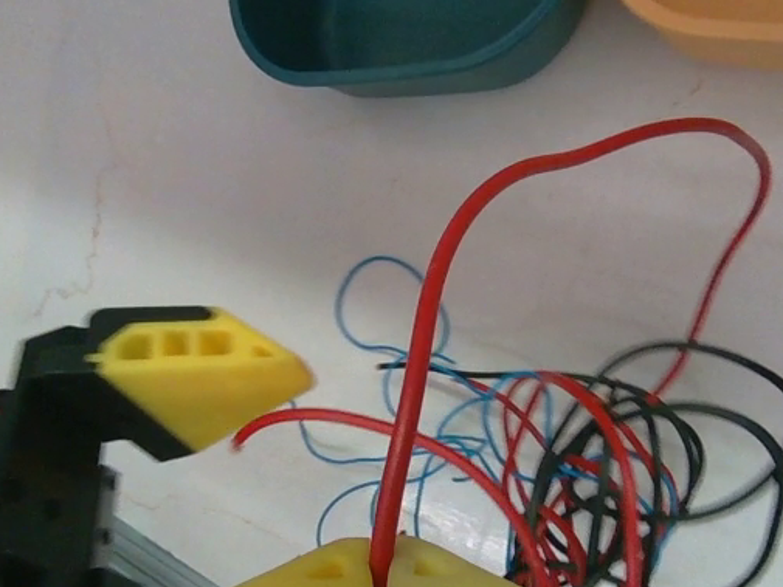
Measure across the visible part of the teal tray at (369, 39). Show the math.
Physical size ~ 14.8 cm
Edge pixels: (239, 38), (568, 38)
Size in the image = 568 - 239 = 329 px
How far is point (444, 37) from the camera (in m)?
0.303
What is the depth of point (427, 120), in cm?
31.3
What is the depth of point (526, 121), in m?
0.290
